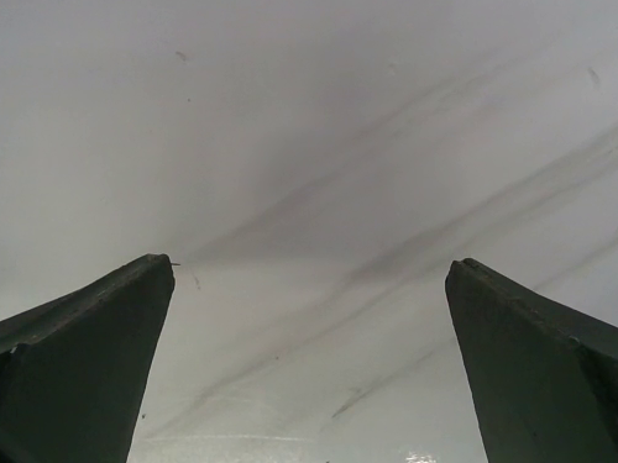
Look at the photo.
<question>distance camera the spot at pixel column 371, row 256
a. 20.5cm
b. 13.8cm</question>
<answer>a.</answer>
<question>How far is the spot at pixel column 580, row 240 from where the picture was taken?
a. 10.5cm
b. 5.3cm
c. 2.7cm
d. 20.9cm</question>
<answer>d.</answer>
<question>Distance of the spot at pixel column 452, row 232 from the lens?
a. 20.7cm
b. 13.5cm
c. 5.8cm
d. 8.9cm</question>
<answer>a.</answer>
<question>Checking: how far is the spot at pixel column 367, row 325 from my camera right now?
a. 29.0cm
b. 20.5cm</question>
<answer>b.</answer>
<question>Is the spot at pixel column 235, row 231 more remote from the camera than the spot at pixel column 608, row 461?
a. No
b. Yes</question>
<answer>b.</answer>
